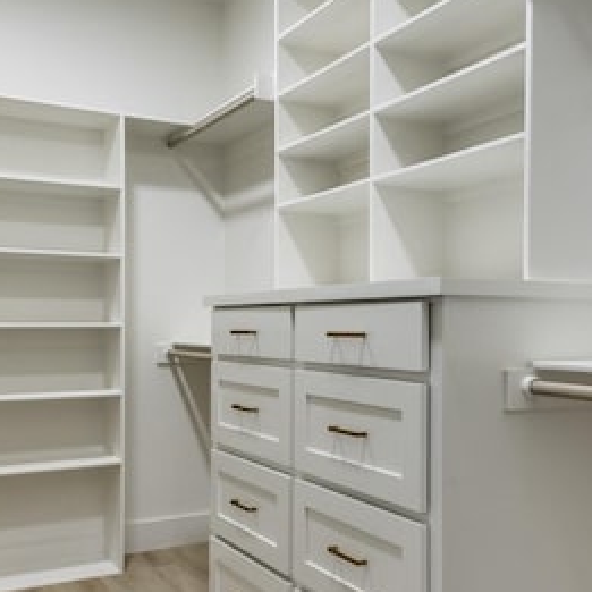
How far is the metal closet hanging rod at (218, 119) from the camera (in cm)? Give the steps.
Endpoints: (165, 145), (259, 93)
Physical size ≈ 43.1 cm
Size in the image = √((259 − 165)² + (145 − 93)²) = 107 px
Focal length ≈ 740 px
Distance = focal length × physical size ÷ size in the image = 740 × 43.1 ÷ 107 = 298.1 cm
